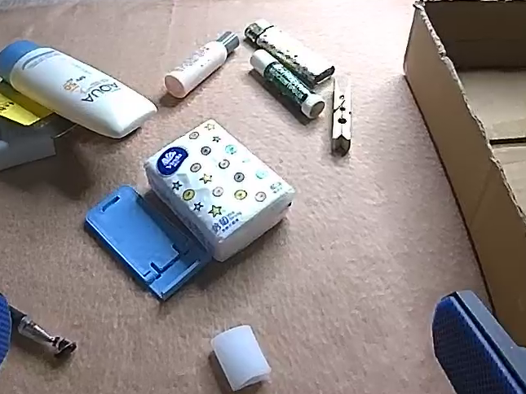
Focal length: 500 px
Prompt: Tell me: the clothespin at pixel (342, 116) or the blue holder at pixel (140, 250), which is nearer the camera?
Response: The blue holder.

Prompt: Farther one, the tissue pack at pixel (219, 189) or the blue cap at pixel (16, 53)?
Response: The blue cap.

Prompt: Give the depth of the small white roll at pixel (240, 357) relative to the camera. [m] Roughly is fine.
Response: 0.23 m.

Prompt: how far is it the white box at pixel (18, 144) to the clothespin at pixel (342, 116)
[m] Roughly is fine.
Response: 0.21 m.

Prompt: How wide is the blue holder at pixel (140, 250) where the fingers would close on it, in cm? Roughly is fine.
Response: 4 cm.

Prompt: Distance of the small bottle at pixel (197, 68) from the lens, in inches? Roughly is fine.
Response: 14 in.

